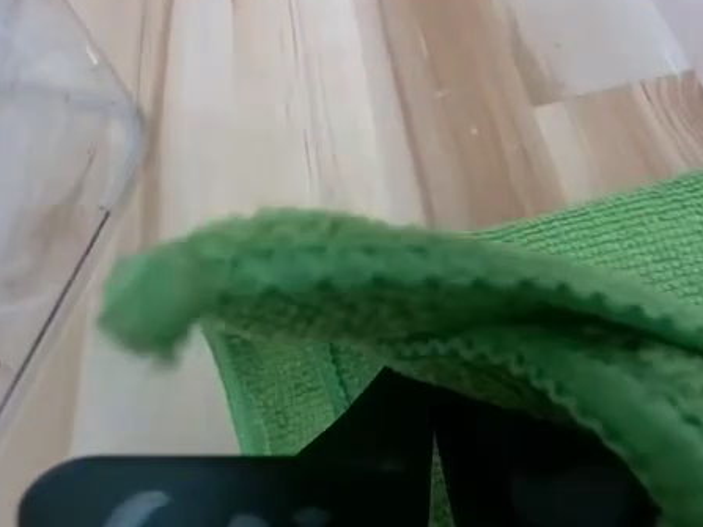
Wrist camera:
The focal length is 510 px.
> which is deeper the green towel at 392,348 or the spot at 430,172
the spot at 430,172
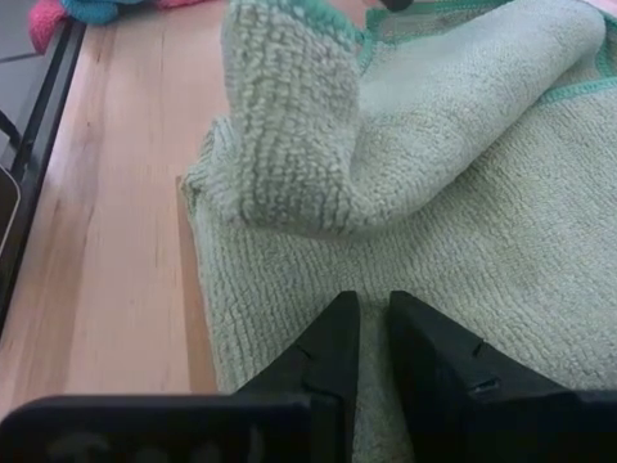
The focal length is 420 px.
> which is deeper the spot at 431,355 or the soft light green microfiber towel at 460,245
the soft light green microfiber towel at 460,245
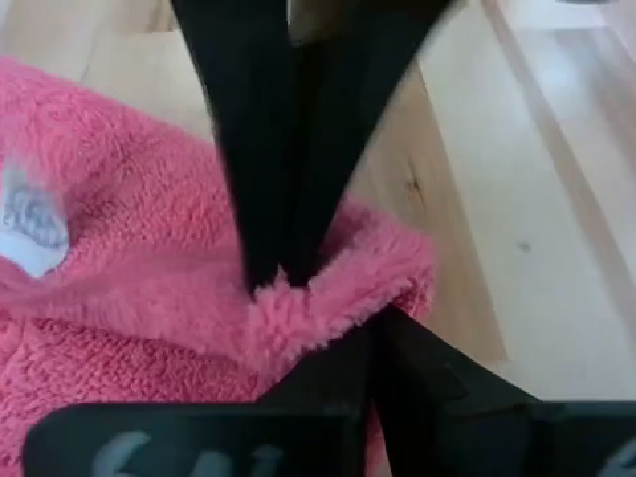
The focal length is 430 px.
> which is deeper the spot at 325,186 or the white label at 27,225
the white label at 27,225
